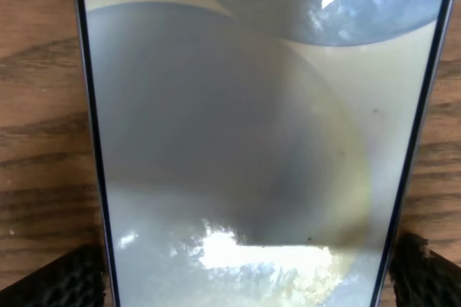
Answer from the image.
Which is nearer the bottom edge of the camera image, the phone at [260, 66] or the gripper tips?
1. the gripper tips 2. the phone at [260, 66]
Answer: 1
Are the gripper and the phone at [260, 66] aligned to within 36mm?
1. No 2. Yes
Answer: 1
